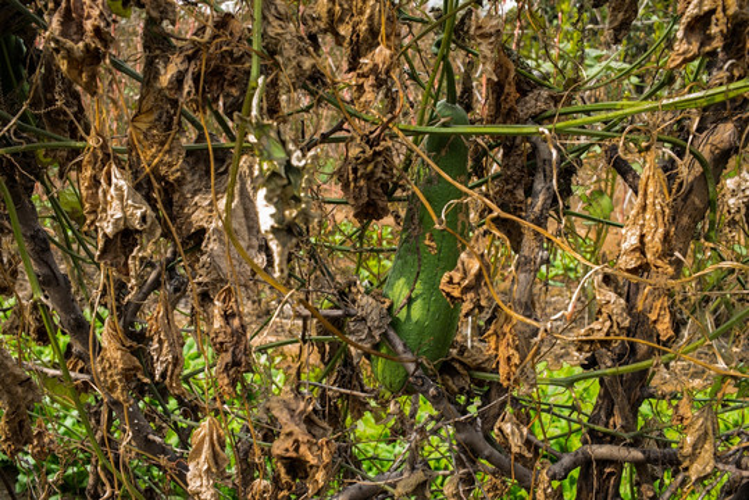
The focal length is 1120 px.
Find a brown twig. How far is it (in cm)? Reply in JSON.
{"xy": [457, 418], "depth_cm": 136.8}
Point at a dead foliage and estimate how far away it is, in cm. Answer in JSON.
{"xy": [648, 224], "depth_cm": 118.6}
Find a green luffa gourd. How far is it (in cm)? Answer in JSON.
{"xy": [428, 257], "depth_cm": 140.6}
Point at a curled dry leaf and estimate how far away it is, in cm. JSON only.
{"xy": [220, 240], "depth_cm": 125.2}
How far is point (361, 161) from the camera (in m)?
1.260
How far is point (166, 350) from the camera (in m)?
1.296
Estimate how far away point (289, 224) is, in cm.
102.5
